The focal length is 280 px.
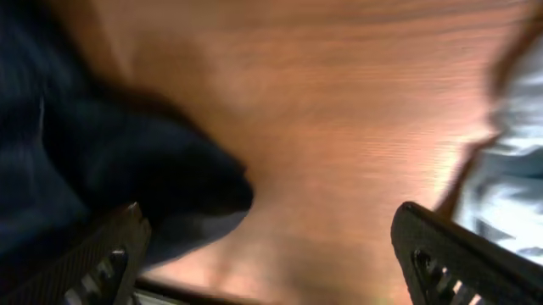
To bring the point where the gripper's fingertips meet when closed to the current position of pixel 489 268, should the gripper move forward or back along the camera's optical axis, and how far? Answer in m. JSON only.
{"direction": "back", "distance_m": 0.039}

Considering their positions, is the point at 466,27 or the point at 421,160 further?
the point at 421,160

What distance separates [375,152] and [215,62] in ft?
0.485

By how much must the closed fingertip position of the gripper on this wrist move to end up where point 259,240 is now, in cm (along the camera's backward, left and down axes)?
(-20.5, 1.0, 6.2)

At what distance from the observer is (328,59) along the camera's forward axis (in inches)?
7.73

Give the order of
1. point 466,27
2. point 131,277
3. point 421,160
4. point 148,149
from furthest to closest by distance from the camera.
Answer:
point 148,149, point 421,160, point 466,27, point 131,277

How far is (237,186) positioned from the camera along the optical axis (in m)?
0.271

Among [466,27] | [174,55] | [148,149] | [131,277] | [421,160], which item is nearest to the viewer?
[131,277]

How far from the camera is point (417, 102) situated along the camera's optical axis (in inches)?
7.42

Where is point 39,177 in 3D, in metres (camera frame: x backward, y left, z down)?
(-0.262, 0.221, 0.025)

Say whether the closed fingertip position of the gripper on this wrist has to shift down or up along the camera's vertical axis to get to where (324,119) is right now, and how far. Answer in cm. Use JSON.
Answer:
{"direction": "up", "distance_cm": 6.0}

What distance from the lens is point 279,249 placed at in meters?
0.296

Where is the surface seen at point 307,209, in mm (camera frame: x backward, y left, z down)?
(-260, -36, 55)

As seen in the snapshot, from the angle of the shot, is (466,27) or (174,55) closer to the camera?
(466,27)

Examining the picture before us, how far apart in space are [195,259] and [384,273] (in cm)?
22.7

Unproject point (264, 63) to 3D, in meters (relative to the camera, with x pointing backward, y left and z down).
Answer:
(-0.213, 0.004, -0.068)

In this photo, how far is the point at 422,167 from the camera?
0.207 meters

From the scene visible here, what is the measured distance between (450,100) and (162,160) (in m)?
0.246

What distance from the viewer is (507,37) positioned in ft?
0.519

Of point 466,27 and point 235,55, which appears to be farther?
point 235,55

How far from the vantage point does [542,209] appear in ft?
0.518

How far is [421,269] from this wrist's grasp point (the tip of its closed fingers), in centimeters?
4.8

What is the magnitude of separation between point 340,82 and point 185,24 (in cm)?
13.2

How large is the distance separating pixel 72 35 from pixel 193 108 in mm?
142

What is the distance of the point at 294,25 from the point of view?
0.637ft

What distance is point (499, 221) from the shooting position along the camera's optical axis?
0.176 meters

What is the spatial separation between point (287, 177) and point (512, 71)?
0.172 metres
